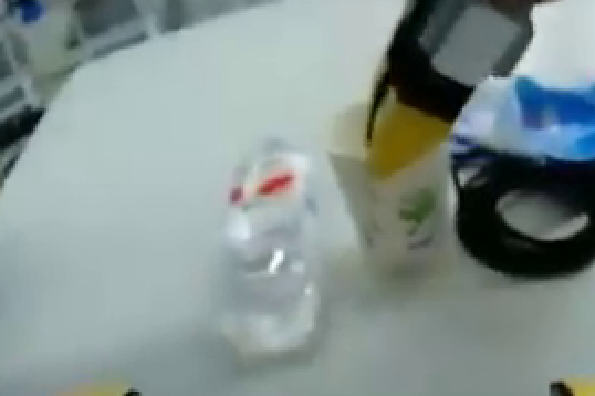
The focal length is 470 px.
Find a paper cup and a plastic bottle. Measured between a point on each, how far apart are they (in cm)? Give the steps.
Paper cup: at (401, 211), depth ~ 24.2 cm
Plastic bottle: at (273, 224), depth ~ 25.1 cm
Difference in the image plane ~ 6.8 cm
Depth difference = 25.1 - 24.2 = 0.9 cm
Straight-line distance = sqrt(difference in the image plane**2 + depth difference**2) = sqrt(6.8**2 + 0.9**2) = 6.9 cm
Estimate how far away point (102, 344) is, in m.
0.26
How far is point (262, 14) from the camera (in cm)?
98.0
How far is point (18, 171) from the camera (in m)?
0.53
